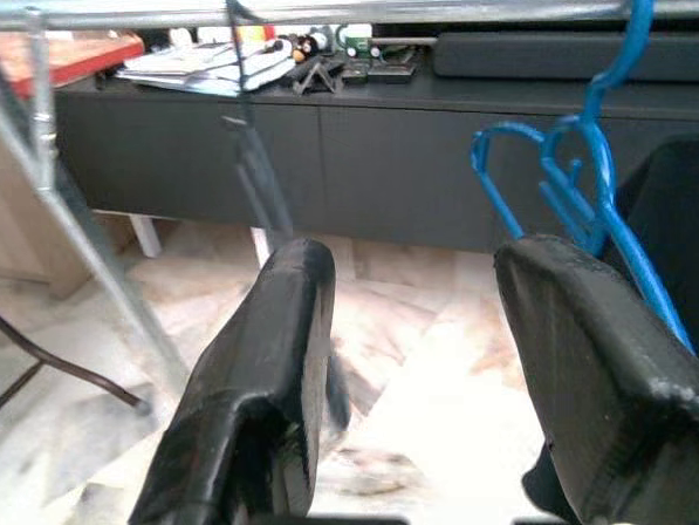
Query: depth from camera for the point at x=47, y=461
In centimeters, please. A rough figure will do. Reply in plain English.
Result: The range from the camera to the point at x=47, y=461 is 96cm.
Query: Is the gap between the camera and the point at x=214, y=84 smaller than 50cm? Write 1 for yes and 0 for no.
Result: 0
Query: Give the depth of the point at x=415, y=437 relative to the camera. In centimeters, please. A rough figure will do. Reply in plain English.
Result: The z-distance from the camera to the point at x=415, y=437 is 97cm.
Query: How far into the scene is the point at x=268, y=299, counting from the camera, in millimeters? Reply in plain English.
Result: The point at x=268, y=299 lies at roughly 70mm from the camera.
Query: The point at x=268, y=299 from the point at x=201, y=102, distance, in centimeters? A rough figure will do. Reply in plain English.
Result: The distance of the point at x=268, y=299 from the point at x=201, y=102 is about 108cm.
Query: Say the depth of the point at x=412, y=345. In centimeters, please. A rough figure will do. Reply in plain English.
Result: The range from the camera to the point at x=412, y=345 is 118cm.
